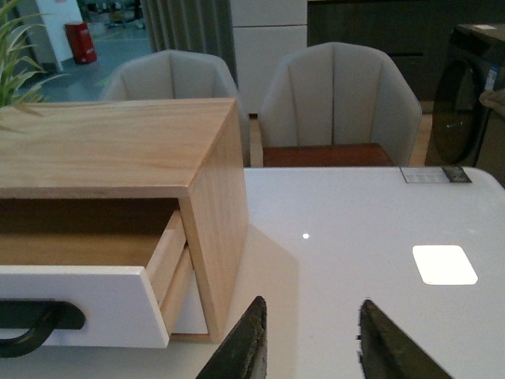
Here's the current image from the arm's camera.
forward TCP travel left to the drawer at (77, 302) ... 121 millimetres.
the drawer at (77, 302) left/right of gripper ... Left.
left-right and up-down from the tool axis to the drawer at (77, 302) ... Left: 151 millimetres, down: 105 millimetres.
